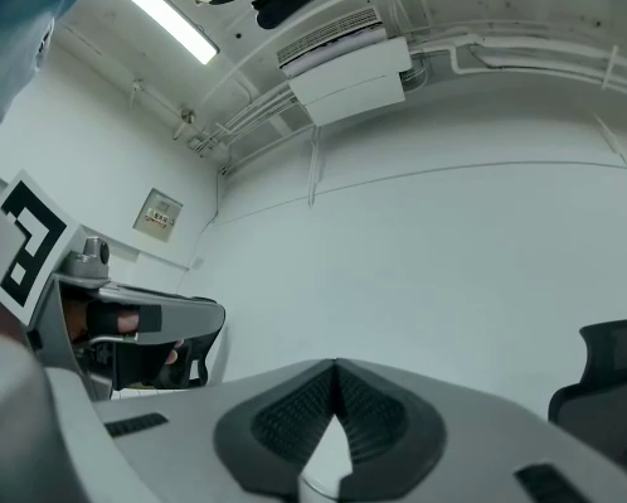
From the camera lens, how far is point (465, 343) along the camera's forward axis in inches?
24.87

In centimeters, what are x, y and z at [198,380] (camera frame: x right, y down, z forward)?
(-89.9, 94.5, 116.9)

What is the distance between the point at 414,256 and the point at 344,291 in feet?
1.438

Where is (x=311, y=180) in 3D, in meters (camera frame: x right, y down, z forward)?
(-0.022, -0.591, 1.562)

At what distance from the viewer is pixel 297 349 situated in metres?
1.077

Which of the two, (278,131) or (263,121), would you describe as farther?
(278,131)

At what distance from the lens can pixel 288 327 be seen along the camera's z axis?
117.2cm

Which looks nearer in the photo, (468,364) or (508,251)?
(468,364)

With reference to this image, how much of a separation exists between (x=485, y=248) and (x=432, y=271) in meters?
0.300

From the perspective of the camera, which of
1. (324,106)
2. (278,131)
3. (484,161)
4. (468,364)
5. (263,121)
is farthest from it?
(278,131)

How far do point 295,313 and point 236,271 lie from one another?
2.675 ft

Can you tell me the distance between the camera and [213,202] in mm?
2456

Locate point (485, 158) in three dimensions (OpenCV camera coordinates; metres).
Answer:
(1.065, -0.621, 0.869)

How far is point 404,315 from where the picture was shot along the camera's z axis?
83.5cm

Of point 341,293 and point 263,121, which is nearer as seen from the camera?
point 341,293

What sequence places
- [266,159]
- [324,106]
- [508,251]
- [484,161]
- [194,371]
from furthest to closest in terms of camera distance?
[266,159], [324,106], [194,371], [484,161], [508,251]

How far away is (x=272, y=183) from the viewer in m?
1.956

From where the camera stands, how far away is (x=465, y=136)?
39.41 inches

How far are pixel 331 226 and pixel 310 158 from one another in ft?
2.942

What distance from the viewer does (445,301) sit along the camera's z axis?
752 mm

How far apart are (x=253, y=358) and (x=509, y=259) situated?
166.8 cm

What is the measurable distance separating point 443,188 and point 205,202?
262.7cm

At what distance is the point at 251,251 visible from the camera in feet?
5.539
